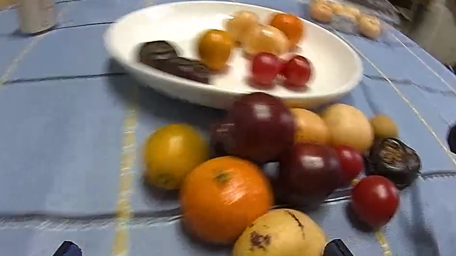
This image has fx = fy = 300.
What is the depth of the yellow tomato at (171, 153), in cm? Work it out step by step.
True size ~ 4.1 cm
Edges: (146, 182), (195, 128)
Size in pixels = sqrt((195 - 146)**2 + (182 - 128)**2) = 73 px
Distance from the camera = focal length * true size / size in pixels = 300 * 4.1 / 73 = 16.8 cm
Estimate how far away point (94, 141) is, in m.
0.205
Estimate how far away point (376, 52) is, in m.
0.395
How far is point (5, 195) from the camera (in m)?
0.163
